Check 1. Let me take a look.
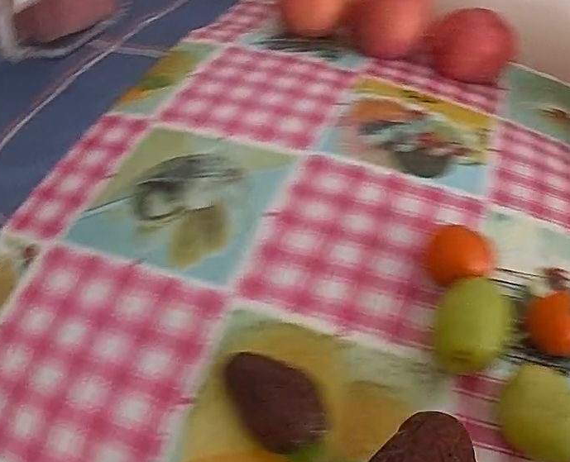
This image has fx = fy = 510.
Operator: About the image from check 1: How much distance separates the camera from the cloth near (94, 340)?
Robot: ~0.248m
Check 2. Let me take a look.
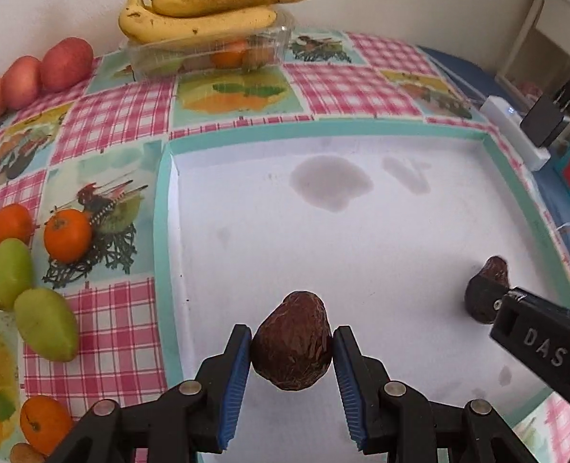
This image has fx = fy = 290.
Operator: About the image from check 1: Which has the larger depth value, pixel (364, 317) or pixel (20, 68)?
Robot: pixel (20, 68)
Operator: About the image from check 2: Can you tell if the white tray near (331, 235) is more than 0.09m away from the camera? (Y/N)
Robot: Y
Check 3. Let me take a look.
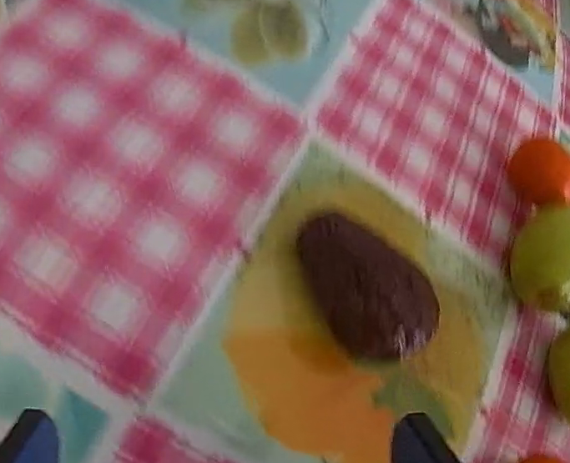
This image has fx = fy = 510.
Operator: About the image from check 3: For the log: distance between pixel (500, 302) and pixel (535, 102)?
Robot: ~0.135m
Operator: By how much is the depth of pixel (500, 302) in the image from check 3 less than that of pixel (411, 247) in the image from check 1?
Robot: 0.080m
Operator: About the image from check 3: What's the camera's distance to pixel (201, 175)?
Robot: ~0.177m
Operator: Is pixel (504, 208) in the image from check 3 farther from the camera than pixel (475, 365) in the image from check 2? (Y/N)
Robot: Y
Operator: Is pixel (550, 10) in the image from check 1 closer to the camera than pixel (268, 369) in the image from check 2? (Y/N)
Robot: N
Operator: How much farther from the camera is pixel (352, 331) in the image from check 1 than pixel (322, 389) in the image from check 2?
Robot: 0.114m
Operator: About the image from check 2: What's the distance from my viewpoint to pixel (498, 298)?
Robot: ~0.138m
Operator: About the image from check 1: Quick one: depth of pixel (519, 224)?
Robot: ~0.305m
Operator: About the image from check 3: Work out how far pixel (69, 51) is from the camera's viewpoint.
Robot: ~0.175m
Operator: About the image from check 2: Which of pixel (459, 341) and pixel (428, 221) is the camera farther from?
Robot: pixel (428, 221)
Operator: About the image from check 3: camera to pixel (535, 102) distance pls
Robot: ~0.274m
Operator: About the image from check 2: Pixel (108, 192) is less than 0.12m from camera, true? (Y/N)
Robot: N
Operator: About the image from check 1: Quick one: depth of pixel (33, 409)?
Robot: ~0.221m
